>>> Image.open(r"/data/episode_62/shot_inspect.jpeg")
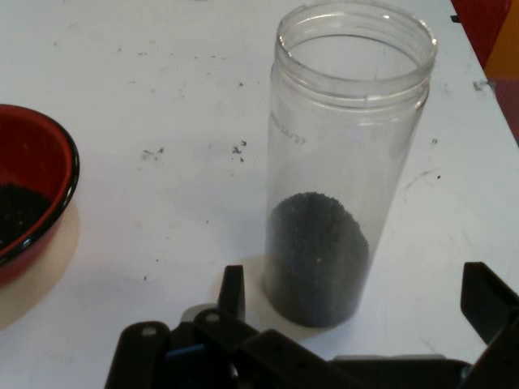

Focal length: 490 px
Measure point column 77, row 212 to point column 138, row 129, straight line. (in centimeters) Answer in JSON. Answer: {"estimate_cm": 9.8}
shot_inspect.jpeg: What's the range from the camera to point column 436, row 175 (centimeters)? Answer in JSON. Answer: {"estimate_cm": 39.0}
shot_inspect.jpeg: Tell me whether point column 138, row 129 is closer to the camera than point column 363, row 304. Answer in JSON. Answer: {"estimate": false}
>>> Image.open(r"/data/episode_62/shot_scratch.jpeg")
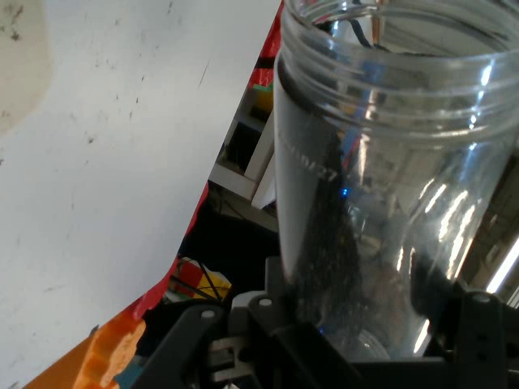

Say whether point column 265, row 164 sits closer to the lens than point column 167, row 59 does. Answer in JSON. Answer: {"estimate": false}
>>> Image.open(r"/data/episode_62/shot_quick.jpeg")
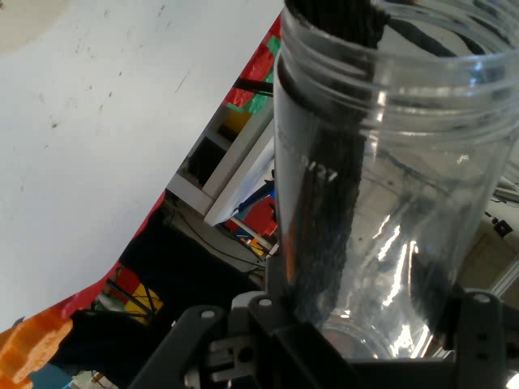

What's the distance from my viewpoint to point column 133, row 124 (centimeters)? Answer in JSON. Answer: {"estimate_cm": 44.2}
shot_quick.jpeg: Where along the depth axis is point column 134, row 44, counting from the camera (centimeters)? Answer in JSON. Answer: {"estimate_cm": 35.7}
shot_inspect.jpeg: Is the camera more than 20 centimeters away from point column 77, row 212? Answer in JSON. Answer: {"estimate": true}
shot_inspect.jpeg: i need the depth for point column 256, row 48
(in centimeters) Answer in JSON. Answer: {"estimate_cm": 51.5}
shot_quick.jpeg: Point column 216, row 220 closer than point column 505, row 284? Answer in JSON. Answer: {"estimate": true}
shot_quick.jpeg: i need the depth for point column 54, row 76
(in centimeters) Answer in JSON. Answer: {"estimate_cm": 29.6}
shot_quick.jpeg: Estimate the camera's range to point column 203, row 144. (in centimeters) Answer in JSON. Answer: {"estimate_cm": 221.6}
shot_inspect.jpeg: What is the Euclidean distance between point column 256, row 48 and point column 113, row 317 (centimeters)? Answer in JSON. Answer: {"estimate_cm": 32.3}
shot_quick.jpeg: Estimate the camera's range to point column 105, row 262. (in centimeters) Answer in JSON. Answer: {"estimate_cm": 63.6}
